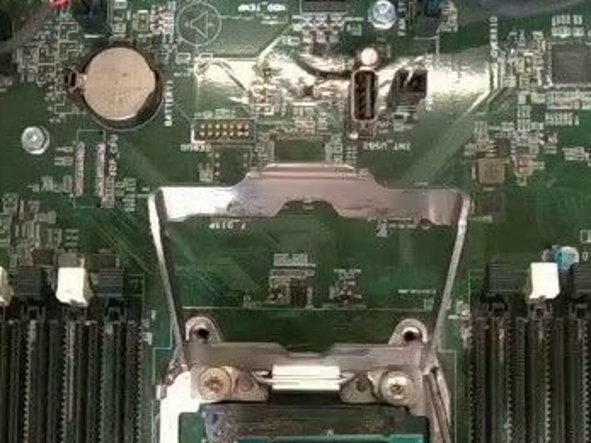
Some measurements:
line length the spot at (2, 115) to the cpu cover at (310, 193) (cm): 8.7
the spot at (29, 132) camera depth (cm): 18.4
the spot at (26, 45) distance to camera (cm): 18.8
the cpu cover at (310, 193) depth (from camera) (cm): 18.3
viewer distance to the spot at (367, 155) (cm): 18.4
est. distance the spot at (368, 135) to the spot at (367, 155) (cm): 0.6
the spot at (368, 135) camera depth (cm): 18.4
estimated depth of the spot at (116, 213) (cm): 18.2
